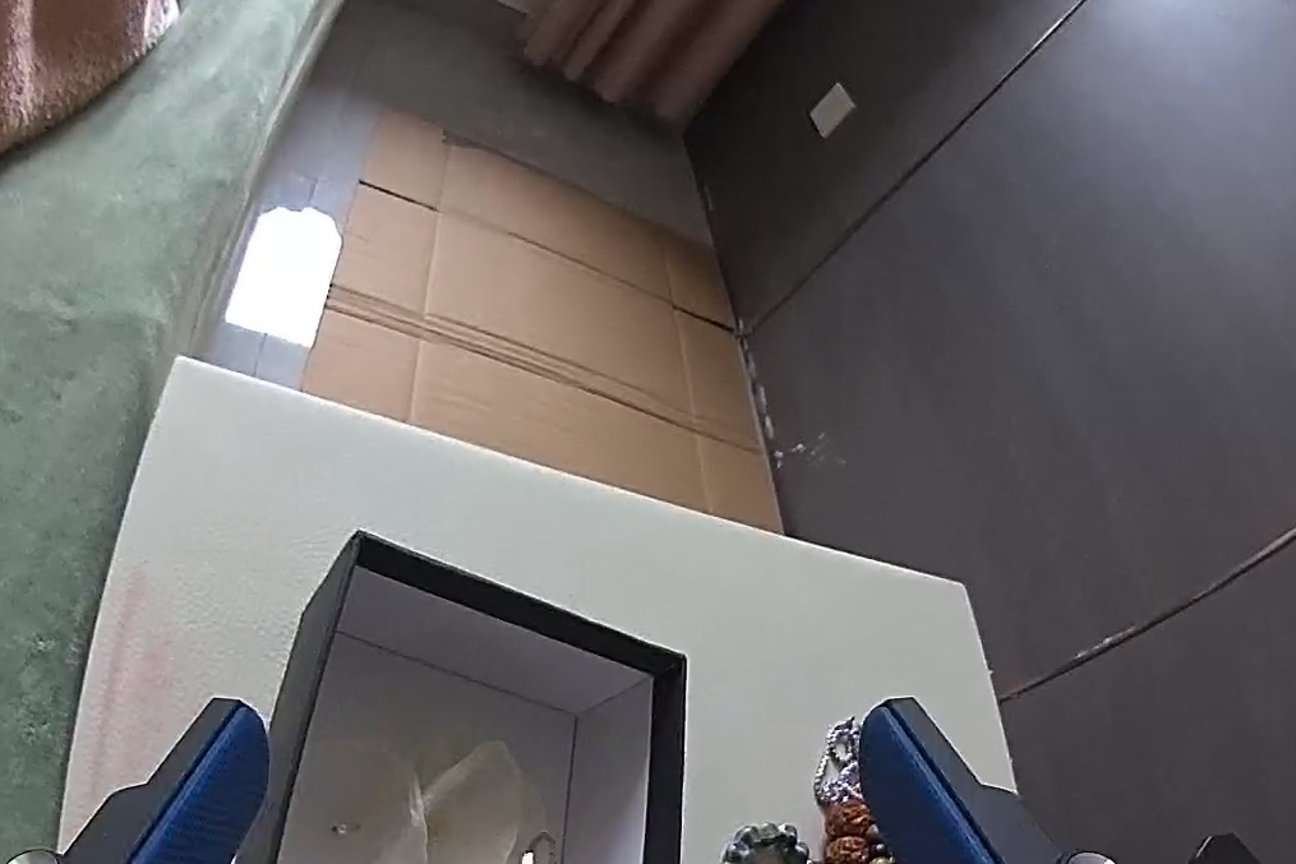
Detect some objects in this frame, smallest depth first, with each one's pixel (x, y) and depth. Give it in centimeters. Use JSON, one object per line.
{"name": "silver chain", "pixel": [836, 779], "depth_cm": 30.4}
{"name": "flattened cardboard box", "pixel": [476, 295], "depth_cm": 103.4}

